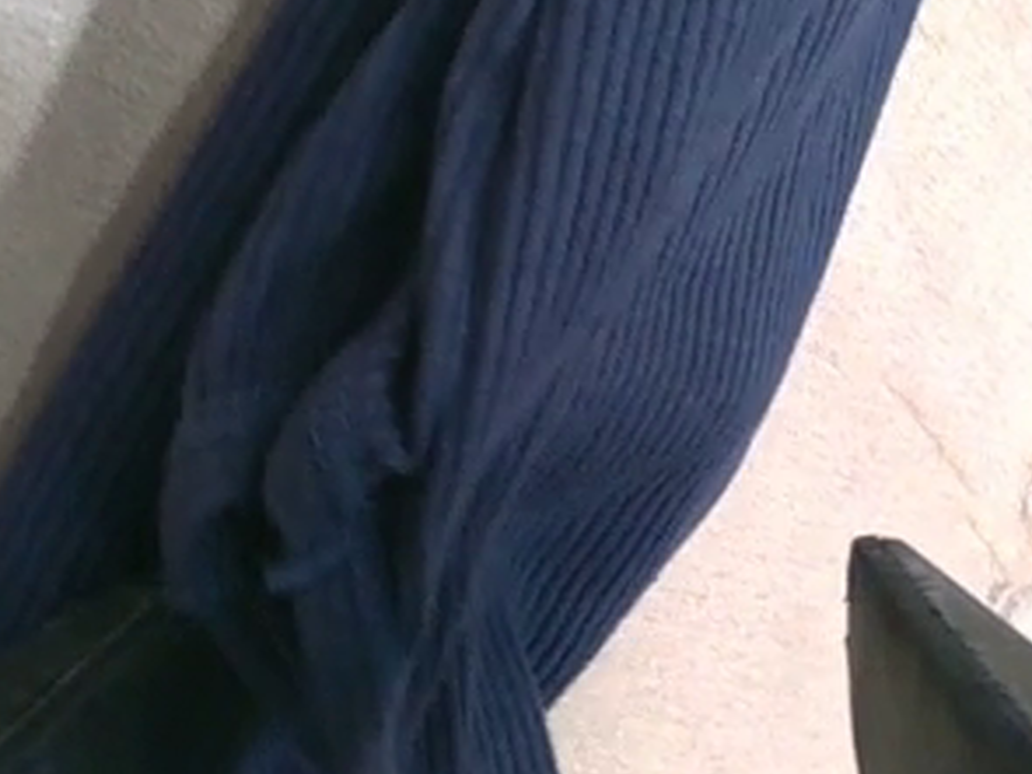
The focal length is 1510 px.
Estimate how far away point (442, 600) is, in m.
0.130
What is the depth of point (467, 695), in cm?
13.9
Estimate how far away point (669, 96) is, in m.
0.124
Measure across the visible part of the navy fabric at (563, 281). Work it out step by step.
Real size ≈ 6.4 cm
Edges: (196, 153), (787, 360)
Size in the image = √((787 − 196)² + (360 − 153)²) = 626 px
